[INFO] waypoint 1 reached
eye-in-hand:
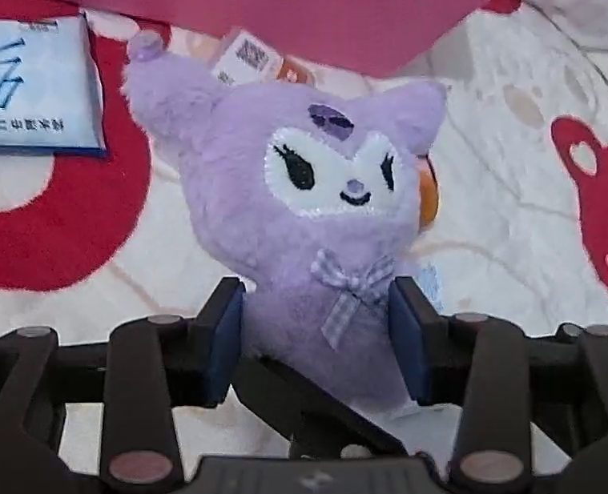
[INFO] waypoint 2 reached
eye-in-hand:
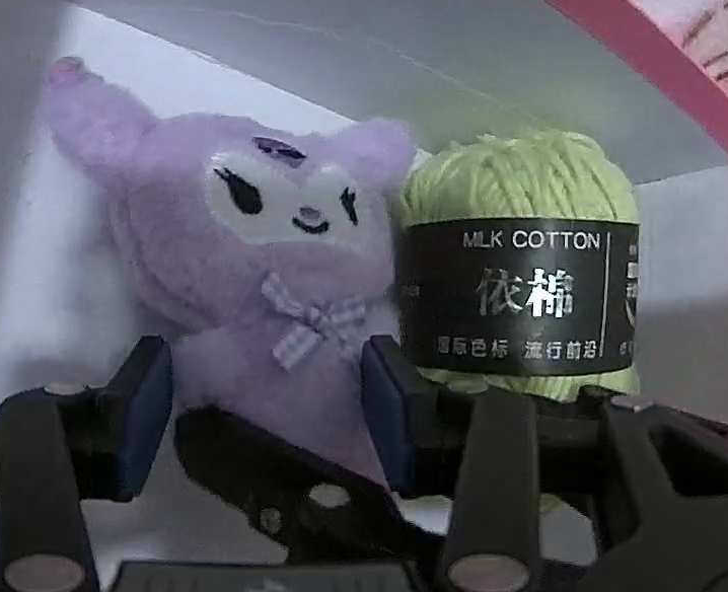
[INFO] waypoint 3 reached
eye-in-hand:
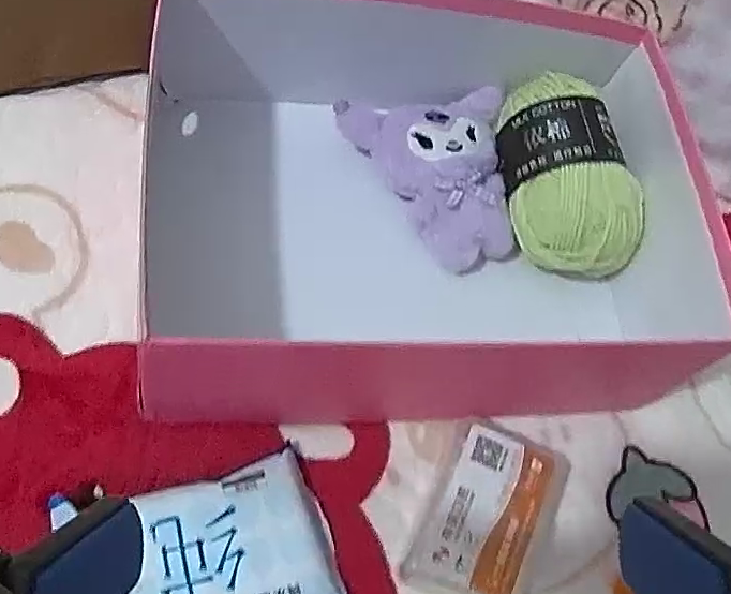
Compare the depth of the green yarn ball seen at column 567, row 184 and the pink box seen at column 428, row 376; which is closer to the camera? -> the pink box
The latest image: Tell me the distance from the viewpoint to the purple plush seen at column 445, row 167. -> Its depth is about 44.8 centimeters.
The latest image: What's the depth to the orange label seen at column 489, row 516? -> I'd estimate 37.4 centimeters.
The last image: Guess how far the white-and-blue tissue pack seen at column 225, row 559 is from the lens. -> About 34.4 centimeters from the camera.
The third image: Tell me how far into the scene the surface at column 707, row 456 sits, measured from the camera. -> Approximately 44.7 centimeters.
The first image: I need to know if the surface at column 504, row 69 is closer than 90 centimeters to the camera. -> yes
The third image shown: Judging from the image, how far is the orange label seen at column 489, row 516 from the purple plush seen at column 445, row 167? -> Best guess: 19.4 centimeters.
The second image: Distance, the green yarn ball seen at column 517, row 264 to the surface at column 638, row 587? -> The distance is about 14.5 centimeters.
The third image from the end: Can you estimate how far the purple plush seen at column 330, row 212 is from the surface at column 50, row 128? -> Best guess: 17.8 centimeters.
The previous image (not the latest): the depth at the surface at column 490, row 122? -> The camera is 22.6 centimeters from the surface at column 490, row 122.
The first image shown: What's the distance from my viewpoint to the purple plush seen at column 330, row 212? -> It's 15.7 centimeters away.
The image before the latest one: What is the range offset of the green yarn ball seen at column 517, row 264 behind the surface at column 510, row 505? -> That's about 12.5 centimeters.
